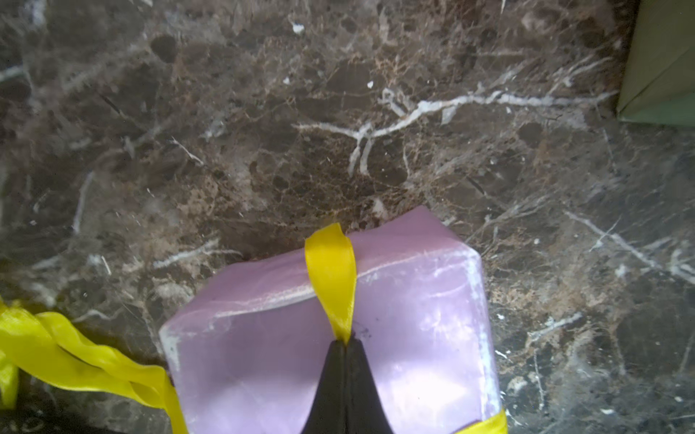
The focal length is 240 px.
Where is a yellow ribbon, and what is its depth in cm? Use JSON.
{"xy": [331, 270], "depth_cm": 9.3}
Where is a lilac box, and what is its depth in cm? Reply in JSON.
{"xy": [414, 337], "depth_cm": 9.4}
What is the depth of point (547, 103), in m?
0.164
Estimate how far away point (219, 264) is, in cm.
16.9
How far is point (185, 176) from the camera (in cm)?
16.3
